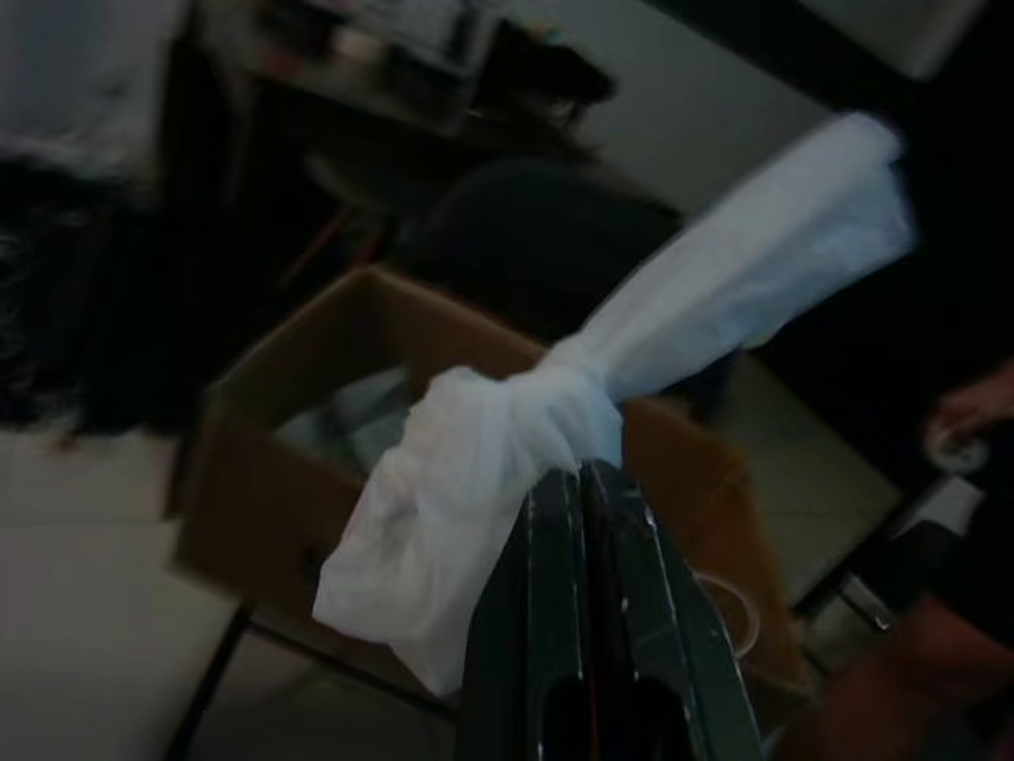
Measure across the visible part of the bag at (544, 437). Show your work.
Physical size ≈ 13.9 cm
Endpoints: (342, 633), (876, 117)
Apparent size = sqrt((876 - 342)^2 + (633 - 117)^2) = 743 px
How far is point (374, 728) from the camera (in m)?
0.834
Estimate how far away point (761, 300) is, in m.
0.120
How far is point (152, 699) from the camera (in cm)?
79.3
